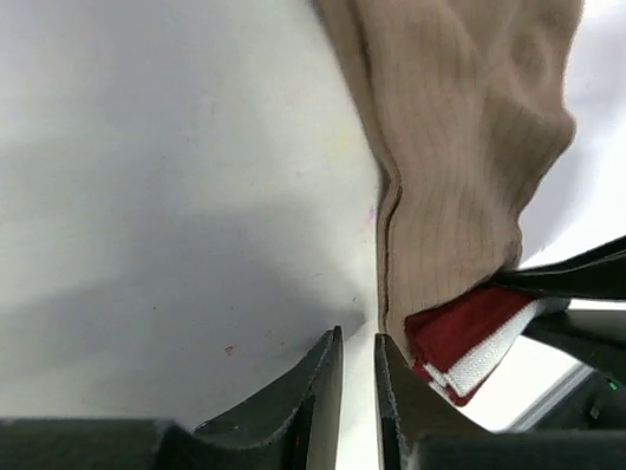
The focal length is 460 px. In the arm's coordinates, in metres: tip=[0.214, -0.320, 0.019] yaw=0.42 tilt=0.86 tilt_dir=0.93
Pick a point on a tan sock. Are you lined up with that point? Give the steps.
Tan sock: at (455, 82)
Spot straight below the gripper: (338, 329)
Offset right in the picture ≈ 0.040 m
Offset up in the picture ≈ 0.075 m
Picture right, in the arm's axes = (cos(yaw), sin(yaw)) = (cos(0.42), sin(0.42)) = (0.913, 0.408)
Picture up, in the arm's axes = (-sin(yaw), cos(yaw)) = (-0.408, 0.913)
Move = offset right × picture right + offset up × picture up = 0.040 × (0.913, 0.408) + 0.075 × (-0.408, 0.913) = (0.006, 0.085) m
Goal = tip + move = (0.214, -0.320) + (0.006, 0.085) = (0.220, -0.235) m
Distance to move = √(0.006² + 0.085²) = 0.085 m
Lined up (within 0.02 m)? 0.085 ≥ 0.02, so no
